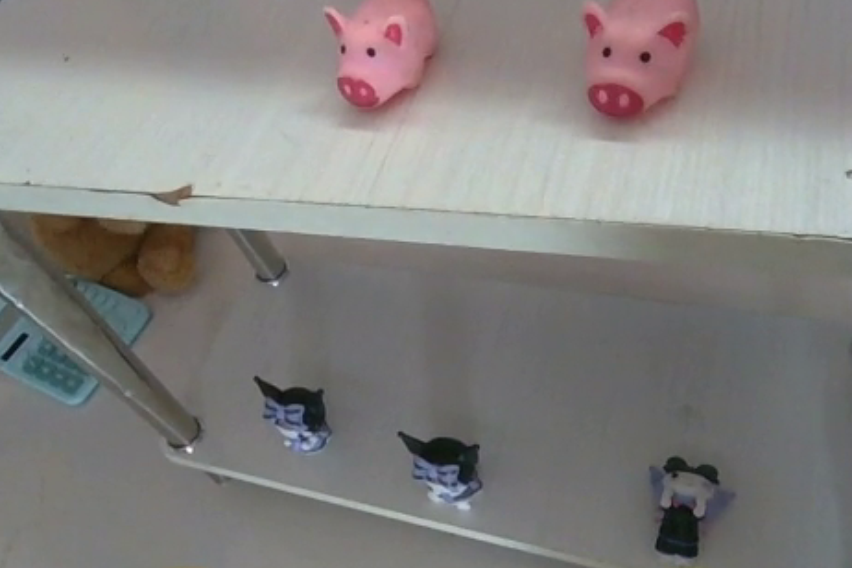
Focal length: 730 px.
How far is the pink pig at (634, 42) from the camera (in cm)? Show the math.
Real size ≈ 3.1 cm
Edges: (588, 44), (695, 40)
Apparent size = sqrt((695 - 588)^2 + (44 - 40)^2) = 107 px
Depth = focal length * real size / apparent size = 730 * 3.1 / 107 = 21.1 cm
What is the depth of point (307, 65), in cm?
28.3
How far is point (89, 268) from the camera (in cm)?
71.3
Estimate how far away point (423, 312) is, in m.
0.564
